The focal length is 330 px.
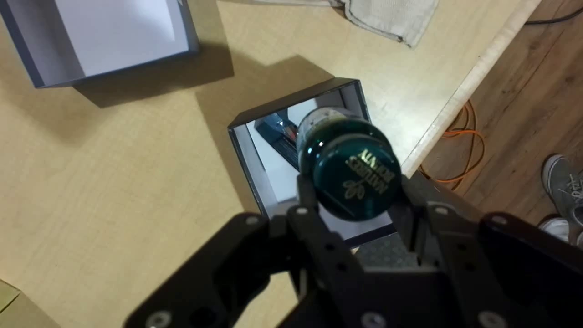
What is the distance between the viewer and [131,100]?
1.247 ft

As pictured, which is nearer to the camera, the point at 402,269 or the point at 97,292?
the point at 402,269

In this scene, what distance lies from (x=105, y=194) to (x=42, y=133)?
97mm

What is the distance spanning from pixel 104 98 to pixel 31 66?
71mm

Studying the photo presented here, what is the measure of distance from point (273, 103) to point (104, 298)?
349 mm

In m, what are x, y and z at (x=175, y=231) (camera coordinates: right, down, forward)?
(-0.151, 0.085, 0.426)

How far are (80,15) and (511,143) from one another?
135.3 cm

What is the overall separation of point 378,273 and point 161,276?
0.416 m

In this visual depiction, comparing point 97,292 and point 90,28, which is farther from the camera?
point 97,292

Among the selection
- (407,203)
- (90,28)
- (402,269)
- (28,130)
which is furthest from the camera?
(28,130)

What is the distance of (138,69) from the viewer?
1.212 feet

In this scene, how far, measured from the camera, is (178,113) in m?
0.387

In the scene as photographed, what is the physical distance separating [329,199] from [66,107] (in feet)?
1.195

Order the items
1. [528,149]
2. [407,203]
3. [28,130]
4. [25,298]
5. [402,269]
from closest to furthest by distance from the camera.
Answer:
[402,269], [407,203], [28,130], [25,298], [528,149]

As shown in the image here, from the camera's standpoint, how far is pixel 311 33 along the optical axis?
37.0cm

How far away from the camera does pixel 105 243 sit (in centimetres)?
42.6

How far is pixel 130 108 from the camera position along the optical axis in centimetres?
38.3

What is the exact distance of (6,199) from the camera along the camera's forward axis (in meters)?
0.404

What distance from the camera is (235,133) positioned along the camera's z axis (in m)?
0.308

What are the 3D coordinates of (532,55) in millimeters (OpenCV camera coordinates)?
(821, -376, 1149)

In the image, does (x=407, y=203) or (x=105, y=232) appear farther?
(x=105, y=232)

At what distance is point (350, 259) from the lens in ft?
0.306

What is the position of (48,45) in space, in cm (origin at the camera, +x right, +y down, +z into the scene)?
(-25.4, -12.4, 34.8)
